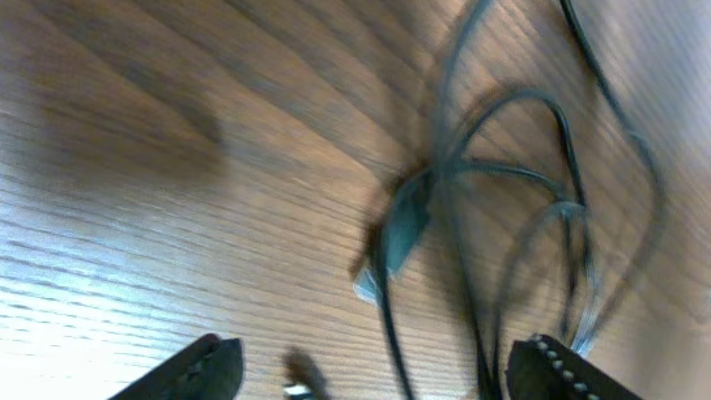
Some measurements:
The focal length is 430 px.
Query: How far does the surface at (463, 49) lie from the point of view of this shot?
Result: The camera is 6.4 inches from the surface at (463, 49).
Query: Which is farther out, the surface at (115, 124) or the surface at (306, 228)?
Result: That's the surface at (306, 228).
Query: How far off is the surface at (360, 13) from whoever took this picture?
Result: It's 5.5 inches away.
Query: distance from camera to the surface at (75, 109)?
Result: That's 4.3 inches.
Query: Depth order question: does the surface at (0, 221) come after the surface at (292, 353) going away from the camera?
Result: no
Query: How far does the surface at (115, 124) sit from the surface at (463, 49)?
Result: Around 4.8 inches, point to point.
Query: What is the distance between the surface at (360, 13) and the surface at (75, 109), measured point to point?
Result: About 3.4 inches.
